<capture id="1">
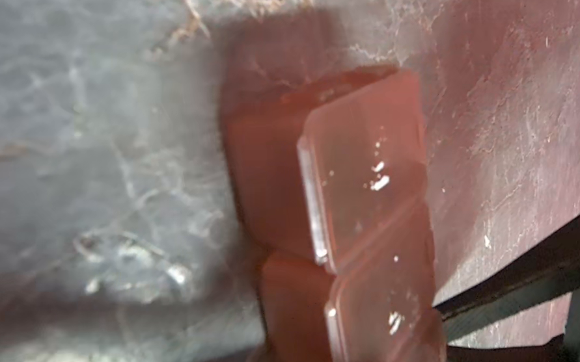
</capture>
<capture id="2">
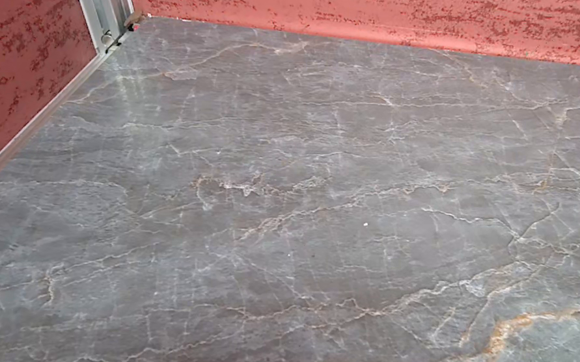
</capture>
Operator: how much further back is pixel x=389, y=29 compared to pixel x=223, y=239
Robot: Compared with pixel x=223, y=239, pixel x=389, y=29 is farther from the lens by 175 millimetres.
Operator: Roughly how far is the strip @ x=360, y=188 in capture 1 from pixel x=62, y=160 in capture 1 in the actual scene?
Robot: The vector from the strip @ x=360, y=188 in capture 1 to pixel x=62, y=160 in capture 1 has a length of 49 millimetres.
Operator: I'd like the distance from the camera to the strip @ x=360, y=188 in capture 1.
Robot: The range from the camera to the strip @ x=360, y=188 in capture 1 is 84 millimetres.
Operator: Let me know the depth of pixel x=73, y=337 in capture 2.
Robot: The distance from the camera to pixel x=73, y=337 in capture 2 is 225 millimetres.
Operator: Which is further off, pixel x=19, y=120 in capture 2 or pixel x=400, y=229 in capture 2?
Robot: Between pixel x=19, y=120 in capture 2 and pixel x=400, y=229 in capture 2, the greater distance from the camera belongs to pixel x=19, y=120 in capture 2.
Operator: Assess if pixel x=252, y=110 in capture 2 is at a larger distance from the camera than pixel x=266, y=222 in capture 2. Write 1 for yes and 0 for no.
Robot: 1
